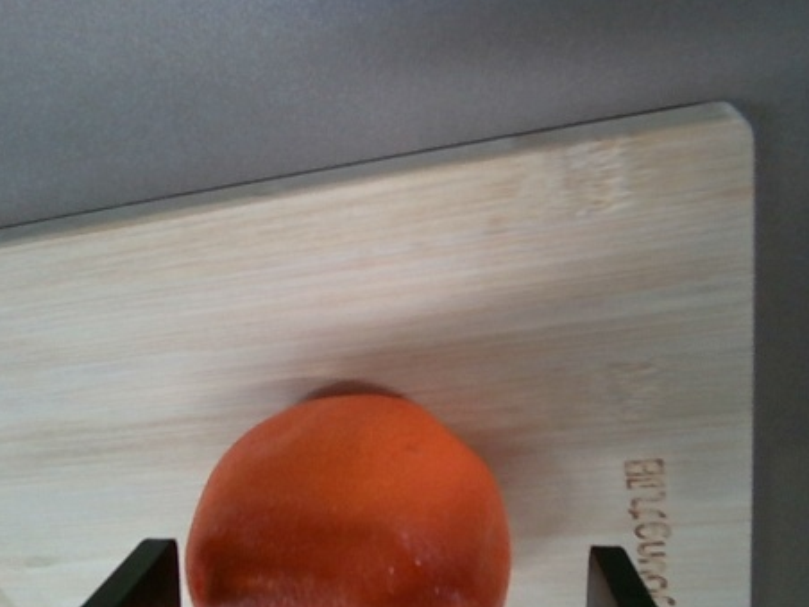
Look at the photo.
Operator: To protect a centred gripper from the wooden cutting board @ [566, 296], on which side should a bumper pad go, right or left?
Options: right | left
Robot: right
Operator: Is it true that the part of the wooden cutting board @ [566, 296] is anywhere but the left half of the image?
Options: yes | no
Robot: yes
